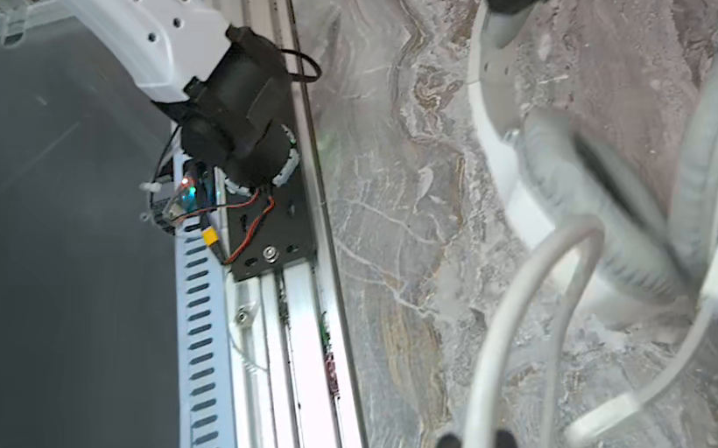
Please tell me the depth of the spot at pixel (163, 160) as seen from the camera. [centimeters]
59.7 centimeters
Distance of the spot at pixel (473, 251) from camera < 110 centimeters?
yep
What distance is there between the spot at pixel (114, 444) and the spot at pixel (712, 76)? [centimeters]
47.2 centimeters
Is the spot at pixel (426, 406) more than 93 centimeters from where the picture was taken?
nope
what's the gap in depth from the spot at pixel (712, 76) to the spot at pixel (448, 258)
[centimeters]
26.8 centimeters
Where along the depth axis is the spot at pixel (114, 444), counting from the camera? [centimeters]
50.4 centimeters
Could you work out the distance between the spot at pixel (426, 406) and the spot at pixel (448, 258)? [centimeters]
10.7 centimeters
